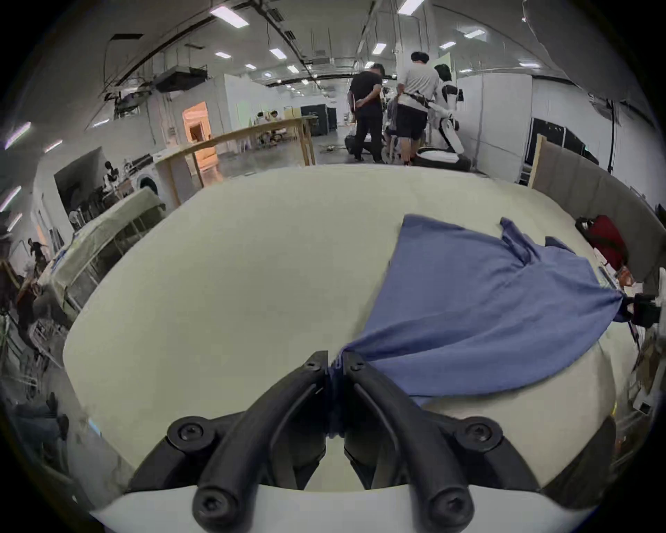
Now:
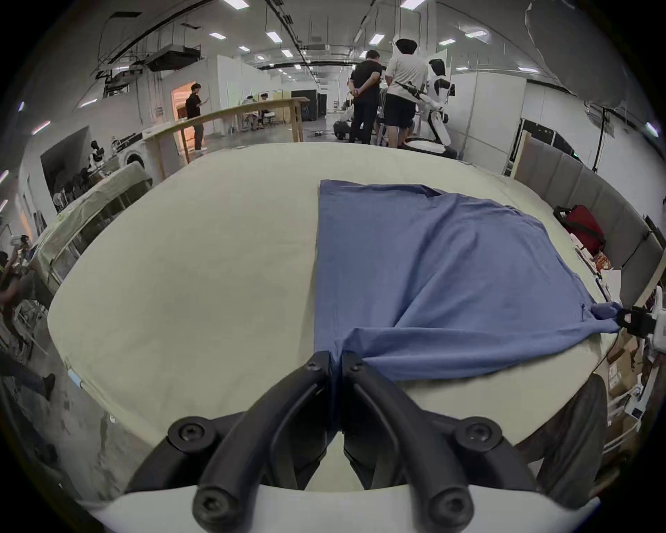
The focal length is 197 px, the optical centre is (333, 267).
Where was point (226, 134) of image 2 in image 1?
[239, 152]
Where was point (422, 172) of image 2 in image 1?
[441, 196]
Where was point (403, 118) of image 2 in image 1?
[416, 128]
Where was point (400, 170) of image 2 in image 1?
[416, 197]
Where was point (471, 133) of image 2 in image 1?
[483, 138]
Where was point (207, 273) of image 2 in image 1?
[211, 346]
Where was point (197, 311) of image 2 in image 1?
[203, 390]
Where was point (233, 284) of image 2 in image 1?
[237, 364]
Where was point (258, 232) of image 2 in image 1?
[262, 295]
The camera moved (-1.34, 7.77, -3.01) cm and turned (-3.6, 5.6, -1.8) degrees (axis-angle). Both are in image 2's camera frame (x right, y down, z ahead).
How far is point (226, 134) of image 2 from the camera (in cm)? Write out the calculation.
Match in image 1: (239, 152)
Lens distortion: too large to triangulate
Estimated depth ≈ 485.9 cm
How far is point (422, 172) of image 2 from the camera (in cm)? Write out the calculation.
Match in image 1: (441, 196)
Lens distortion: too large to triangulate
Estimated depth ≈ 58.4 cm
